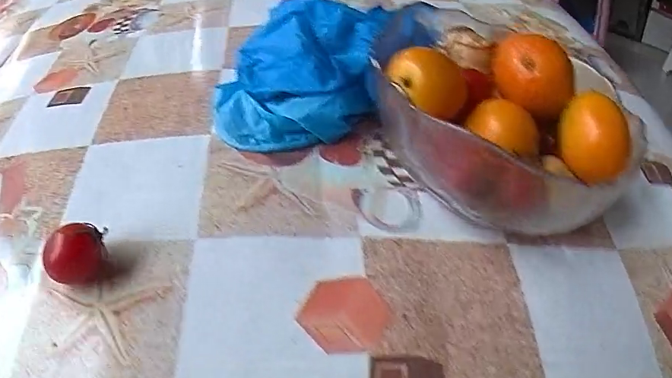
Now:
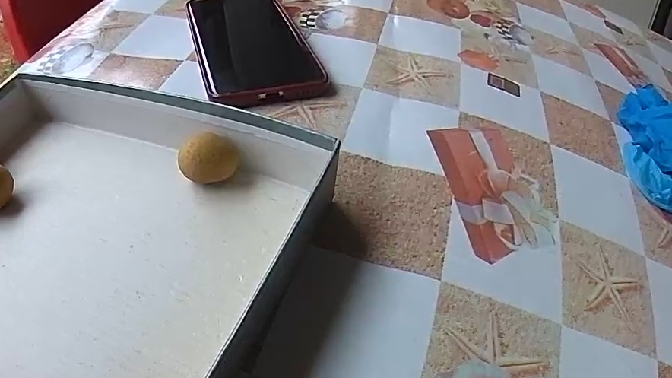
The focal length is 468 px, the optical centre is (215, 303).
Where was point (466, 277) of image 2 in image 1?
out of view
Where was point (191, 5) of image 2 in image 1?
out of view
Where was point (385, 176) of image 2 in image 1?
out of view
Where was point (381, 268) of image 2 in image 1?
out of view
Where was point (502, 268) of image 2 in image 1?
out of view
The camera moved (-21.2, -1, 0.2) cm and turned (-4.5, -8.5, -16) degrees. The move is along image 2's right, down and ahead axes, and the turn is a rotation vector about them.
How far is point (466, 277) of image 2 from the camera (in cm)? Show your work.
In image 1: out of view, so can't triangulate
Estimated depth ~ 18.5 cm
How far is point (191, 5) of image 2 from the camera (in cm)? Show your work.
In image 1: out of view, so can't triangulate
Estimated depth ~ 32.9 cm
